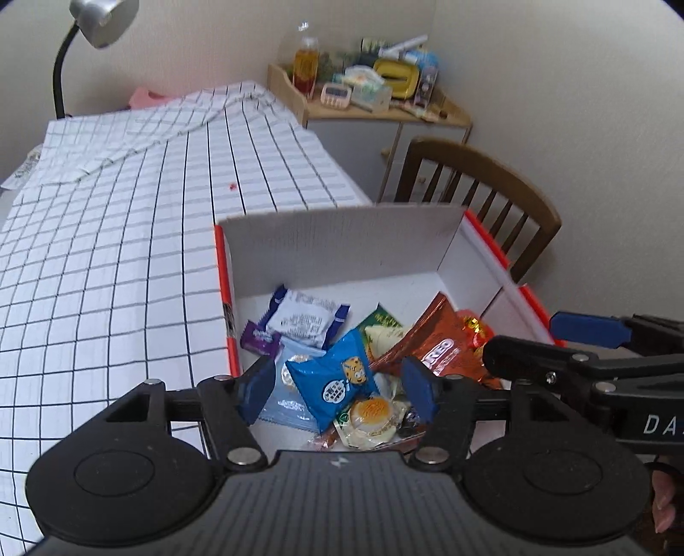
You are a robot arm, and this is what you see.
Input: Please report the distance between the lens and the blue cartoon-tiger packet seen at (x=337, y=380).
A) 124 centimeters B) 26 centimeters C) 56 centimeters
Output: B)
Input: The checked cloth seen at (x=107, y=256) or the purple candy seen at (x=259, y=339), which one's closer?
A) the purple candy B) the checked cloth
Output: A)
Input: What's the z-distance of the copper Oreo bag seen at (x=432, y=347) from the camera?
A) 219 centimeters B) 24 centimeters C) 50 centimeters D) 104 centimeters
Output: B)
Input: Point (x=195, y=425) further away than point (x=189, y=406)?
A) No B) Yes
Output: B)
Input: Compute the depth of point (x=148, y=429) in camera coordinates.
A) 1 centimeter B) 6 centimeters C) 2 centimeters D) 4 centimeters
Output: B)
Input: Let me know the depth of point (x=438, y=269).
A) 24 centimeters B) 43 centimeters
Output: B)
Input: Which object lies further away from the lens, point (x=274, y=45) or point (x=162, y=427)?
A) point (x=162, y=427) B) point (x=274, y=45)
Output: B)
